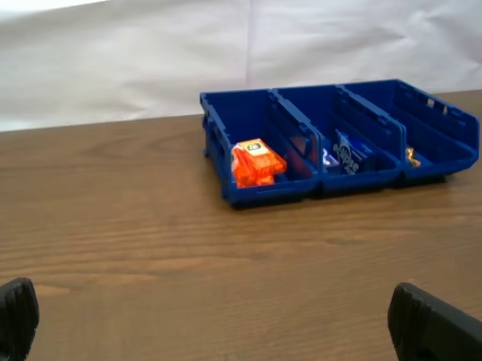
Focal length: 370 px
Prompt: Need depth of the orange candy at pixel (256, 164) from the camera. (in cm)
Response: 40.8 centimeters

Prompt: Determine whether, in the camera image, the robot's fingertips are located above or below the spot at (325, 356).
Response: above

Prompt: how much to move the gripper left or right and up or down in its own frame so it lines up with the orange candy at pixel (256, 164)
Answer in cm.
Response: 3.8 centimeters right; 10.2 centimeters down

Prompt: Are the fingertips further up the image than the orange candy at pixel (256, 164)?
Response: no

